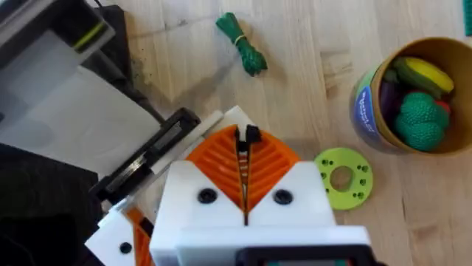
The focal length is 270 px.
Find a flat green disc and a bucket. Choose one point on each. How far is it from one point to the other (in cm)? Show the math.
Flat green disc: at (343, 176), depth ≈ 40.3 cm
Bucket: at (413, 97), depth ≈ 32.5 cm
Difference in the image plane ≈ 12.2 cm
Depth difference = 40.3 - 32.5 = 7.8 cm
Total distance = √(difference in the image plane² + depth difference²) = √(12.2² + 7.8²) = 14.5 cm
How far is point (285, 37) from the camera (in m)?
0.419
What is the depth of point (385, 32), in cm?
42.2
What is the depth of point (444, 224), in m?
0.407
